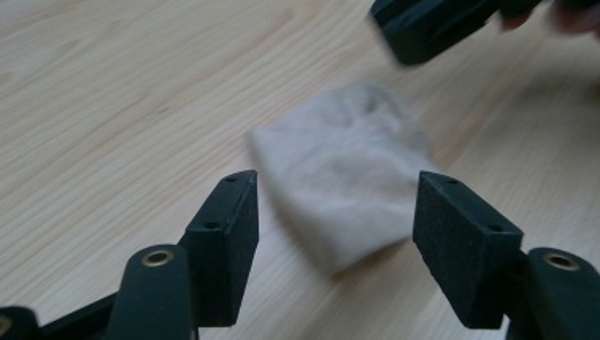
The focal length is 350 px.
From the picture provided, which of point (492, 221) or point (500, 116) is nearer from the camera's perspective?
point (492, 221)

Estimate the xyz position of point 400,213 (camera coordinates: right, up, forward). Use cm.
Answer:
(4.8, -2.1, 16.2)

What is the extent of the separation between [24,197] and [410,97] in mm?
219

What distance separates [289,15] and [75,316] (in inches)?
10.22

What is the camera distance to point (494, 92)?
0.212 m

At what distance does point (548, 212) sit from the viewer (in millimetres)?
161

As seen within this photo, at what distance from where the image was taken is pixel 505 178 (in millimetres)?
173

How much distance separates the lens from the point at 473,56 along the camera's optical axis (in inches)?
9.21

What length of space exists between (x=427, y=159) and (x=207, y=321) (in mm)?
143

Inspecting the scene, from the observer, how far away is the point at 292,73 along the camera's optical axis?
229 mm

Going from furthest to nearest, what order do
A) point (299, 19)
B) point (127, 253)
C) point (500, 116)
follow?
point (299, 19), point (500, 116), point (127, 253)

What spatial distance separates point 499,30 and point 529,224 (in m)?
0.163

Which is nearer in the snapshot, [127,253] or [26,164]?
[127,253]

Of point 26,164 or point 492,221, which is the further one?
point 26,164

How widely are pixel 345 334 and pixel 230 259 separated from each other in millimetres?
80

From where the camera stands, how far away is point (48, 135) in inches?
7.96

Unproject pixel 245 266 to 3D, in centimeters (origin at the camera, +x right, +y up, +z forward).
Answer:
(-1.4, -2.5, 8.9)

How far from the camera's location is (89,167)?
18.6 cm

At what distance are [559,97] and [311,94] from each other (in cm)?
15.1

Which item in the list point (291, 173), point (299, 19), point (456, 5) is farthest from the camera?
point (299, 19)

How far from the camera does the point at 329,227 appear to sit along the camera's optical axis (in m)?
0.160

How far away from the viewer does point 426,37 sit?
5.40 inches

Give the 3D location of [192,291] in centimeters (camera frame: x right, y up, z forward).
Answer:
(-2.0, -2.3, 6.4)
